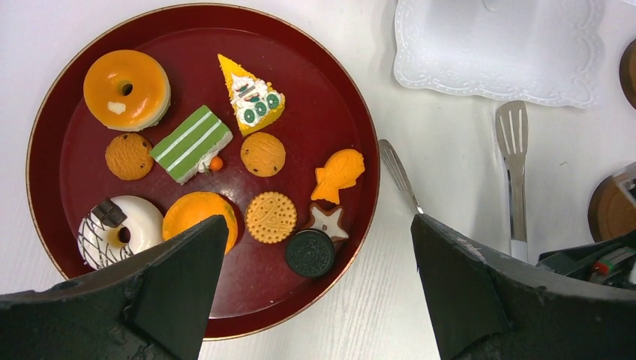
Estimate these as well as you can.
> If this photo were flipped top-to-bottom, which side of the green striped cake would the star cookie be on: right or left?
right
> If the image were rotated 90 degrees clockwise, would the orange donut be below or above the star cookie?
above
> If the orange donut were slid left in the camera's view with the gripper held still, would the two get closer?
no
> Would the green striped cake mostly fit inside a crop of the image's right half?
no
